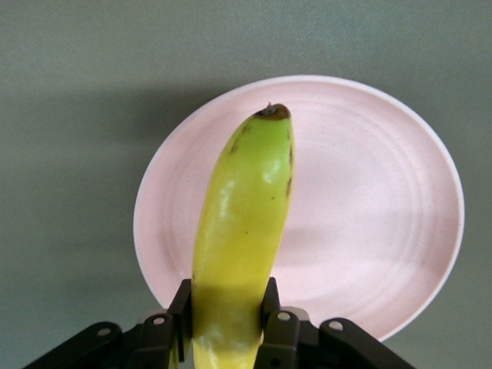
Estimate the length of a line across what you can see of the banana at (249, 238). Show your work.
Actual size ≈ 3.6 cm
Edge pixels: (198, 228), (278, 244)
Apparent size = √((278 − 198)² + (244 − 228)²) = 82 px
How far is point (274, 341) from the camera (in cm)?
9.9
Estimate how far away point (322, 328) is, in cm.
10.8
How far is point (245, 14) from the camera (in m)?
0.158
